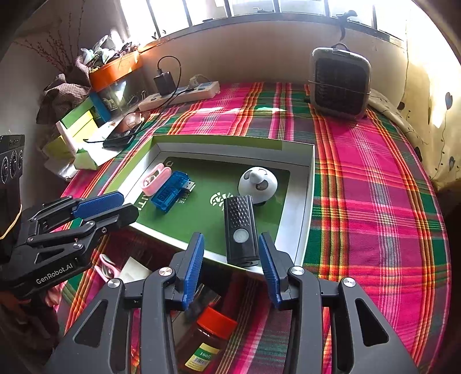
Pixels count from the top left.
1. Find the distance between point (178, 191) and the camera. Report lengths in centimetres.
20.9 centimeters
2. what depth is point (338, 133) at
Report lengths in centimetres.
24.1 centimeters
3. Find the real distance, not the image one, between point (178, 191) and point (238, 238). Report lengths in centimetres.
10.4 centimeters
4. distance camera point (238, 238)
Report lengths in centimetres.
14.3 centimeters
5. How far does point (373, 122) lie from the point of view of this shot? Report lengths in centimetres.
25.5 centimeters
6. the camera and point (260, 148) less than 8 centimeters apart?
no
